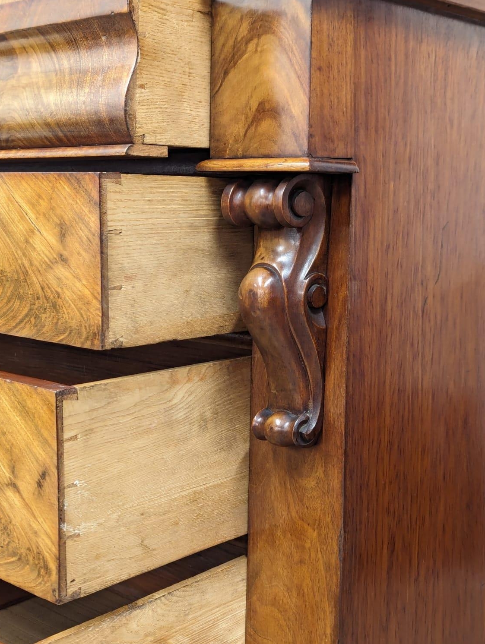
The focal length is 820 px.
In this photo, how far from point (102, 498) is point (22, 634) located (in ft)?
0.94

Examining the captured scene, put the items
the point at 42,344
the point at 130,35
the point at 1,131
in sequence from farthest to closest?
1. the point at 42,344
2. the point at 1,131
3. the point at 130,35

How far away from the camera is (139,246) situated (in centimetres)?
70

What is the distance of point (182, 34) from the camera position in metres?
0.72

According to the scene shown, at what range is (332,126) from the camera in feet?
2.32

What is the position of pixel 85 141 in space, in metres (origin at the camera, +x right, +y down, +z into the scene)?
(-0.14, -0.16, 0.73)

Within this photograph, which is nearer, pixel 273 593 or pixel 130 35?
pixel 130 35

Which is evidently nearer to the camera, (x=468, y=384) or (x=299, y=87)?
(x=299, y=87)

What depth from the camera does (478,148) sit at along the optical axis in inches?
34.9

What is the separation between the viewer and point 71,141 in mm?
742

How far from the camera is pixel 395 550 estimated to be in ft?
2.75

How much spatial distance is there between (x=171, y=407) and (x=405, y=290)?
0.26m

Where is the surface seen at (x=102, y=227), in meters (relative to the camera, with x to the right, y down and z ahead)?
(-0.11, -0.08, 0.66)

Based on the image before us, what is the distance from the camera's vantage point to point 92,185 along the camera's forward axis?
2.15ft

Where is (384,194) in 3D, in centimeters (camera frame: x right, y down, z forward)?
(13, -12, 77)

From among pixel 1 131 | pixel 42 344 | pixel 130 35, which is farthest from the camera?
pixel 42 344

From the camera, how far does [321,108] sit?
0.69 meters

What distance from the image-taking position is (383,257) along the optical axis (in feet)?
2.56

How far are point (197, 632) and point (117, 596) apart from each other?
8.1 inches

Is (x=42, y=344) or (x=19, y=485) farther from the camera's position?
(x=42, y=344)

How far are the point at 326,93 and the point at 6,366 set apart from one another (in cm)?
58

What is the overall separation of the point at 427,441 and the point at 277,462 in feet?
0.56

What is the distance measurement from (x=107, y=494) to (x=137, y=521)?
5cm
